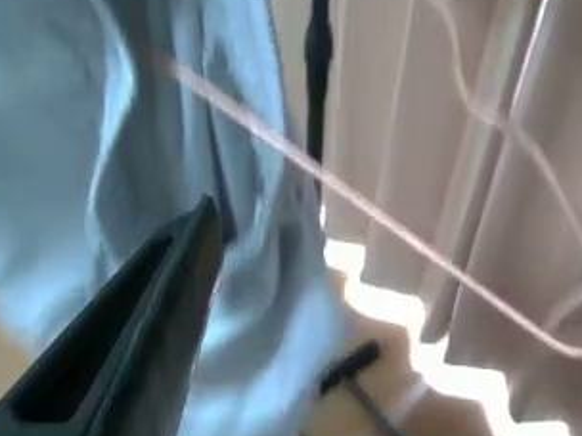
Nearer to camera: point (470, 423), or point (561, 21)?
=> Point (561, 21).
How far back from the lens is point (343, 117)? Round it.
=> 1.16 m.
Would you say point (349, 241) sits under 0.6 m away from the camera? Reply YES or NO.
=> NO.
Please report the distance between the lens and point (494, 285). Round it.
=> 1.01 m.
